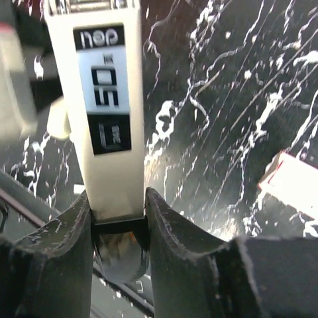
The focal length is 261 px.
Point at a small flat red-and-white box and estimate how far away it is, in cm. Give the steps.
Position in the image: (302, 189)
Opposite edges: (294, 207), (315, 167)
Span in pixels = sqrt((315 - 294)^2 + (207 - 167)^2) = 45 px
Real span ≈ 4.1 cm
Distance from the camera = focal length * real span / span in pixels = 261 * 4.1 / 45 = 23.8 cm
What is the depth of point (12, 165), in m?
0.417
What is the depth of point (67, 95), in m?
0.079
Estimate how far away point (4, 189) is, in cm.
43.5
